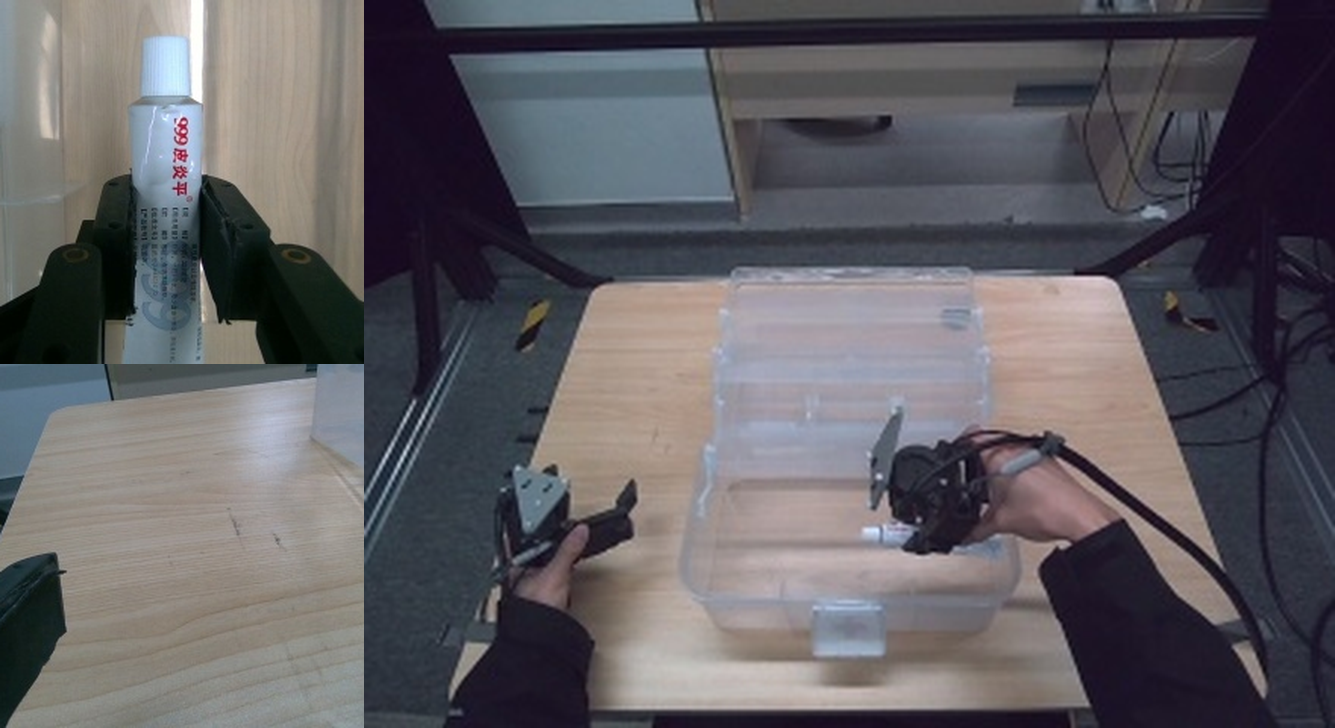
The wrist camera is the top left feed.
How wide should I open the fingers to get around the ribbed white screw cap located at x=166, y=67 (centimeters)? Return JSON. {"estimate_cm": 1.4}
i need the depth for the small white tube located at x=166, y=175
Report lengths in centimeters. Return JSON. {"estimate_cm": 9.3}
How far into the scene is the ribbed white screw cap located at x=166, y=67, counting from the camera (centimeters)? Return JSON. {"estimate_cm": 9.3}
